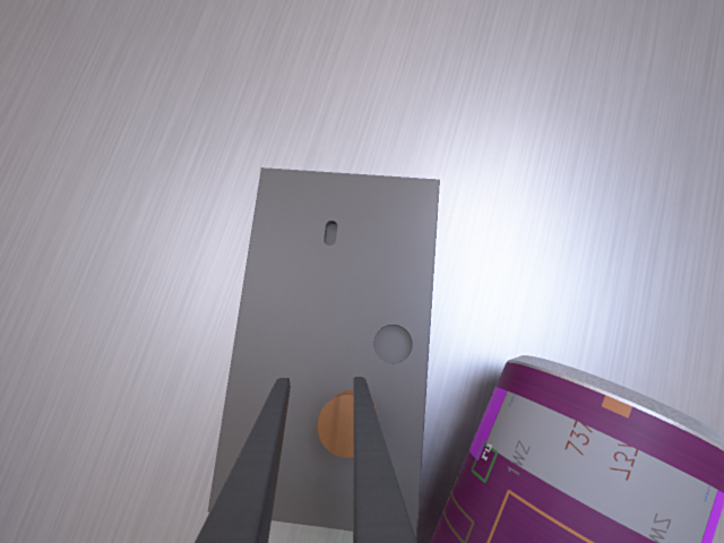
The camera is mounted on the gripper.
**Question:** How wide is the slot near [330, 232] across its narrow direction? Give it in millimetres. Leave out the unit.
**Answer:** 5

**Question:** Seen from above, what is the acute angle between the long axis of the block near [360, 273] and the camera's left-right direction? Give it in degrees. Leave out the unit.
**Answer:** 84

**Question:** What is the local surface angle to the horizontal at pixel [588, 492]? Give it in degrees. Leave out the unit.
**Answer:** 22

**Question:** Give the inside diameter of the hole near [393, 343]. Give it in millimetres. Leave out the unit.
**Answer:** 16

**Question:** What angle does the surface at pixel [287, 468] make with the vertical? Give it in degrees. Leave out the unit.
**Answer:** 90

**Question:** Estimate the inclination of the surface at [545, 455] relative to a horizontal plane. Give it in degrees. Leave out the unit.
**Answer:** 42

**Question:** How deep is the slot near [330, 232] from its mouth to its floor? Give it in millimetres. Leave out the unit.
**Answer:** 5

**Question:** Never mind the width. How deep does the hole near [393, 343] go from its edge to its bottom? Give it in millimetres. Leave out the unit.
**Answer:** 4

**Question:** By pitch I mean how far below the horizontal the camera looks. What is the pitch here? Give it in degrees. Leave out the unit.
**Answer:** 78

